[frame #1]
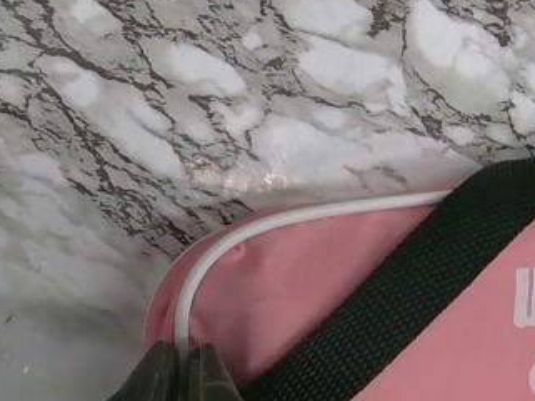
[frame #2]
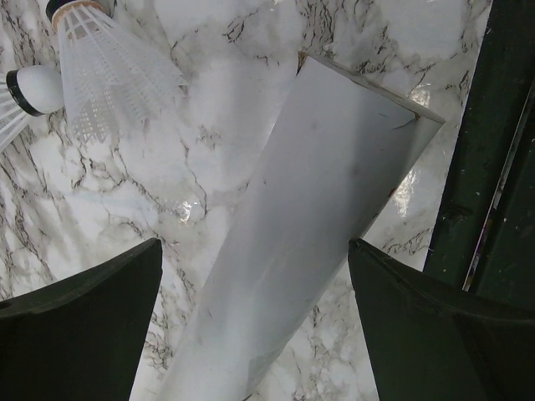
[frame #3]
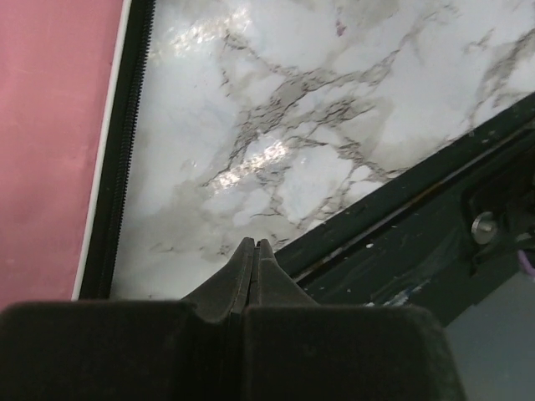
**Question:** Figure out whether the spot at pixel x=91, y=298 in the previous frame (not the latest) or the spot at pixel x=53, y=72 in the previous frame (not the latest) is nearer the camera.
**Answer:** spot at pixel x=91, y=298 in the previous frame (not the latest)

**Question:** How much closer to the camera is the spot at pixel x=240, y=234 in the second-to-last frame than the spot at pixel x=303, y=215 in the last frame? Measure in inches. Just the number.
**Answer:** 2

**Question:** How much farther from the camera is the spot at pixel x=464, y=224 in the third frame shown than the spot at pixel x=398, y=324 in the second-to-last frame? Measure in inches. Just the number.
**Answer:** 7

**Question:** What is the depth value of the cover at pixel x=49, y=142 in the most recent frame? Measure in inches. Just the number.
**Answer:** 6

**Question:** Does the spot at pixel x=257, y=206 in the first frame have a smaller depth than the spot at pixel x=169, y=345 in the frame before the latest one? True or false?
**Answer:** True

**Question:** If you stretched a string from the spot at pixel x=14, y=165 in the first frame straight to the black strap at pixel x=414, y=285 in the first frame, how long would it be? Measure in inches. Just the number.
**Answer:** 4

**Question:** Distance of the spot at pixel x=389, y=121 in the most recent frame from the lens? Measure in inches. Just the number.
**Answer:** 9

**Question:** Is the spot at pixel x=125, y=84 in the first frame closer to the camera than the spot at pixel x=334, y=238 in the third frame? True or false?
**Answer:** True

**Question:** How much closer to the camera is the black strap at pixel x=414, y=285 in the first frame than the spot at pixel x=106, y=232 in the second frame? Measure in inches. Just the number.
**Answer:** 3

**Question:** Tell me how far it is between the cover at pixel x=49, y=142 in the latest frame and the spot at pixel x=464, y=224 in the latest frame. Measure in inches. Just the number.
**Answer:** 12

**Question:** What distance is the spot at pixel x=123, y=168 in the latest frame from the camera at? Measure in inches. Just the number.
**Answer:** 6

